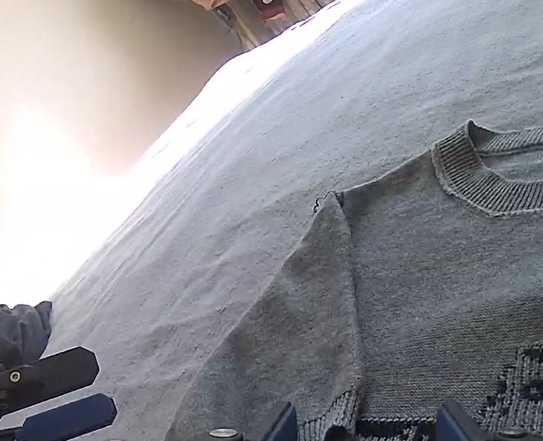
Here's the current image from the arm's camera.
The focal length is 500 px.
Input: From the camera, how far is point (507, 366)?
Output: 0.170 meters.
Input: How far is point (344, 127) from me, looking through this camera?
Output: 0.509 meters.
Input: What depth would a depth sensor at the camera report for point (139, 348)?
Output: 0.438 meters.
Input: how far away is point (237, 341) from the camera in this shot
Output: 0.293 meters.
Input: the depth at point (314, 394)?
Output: 0.228 meters.
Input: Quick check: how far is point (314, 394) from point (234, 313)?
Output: 0.141 meters.
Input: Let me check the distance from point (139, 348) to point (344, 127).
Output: 0.295 meters.
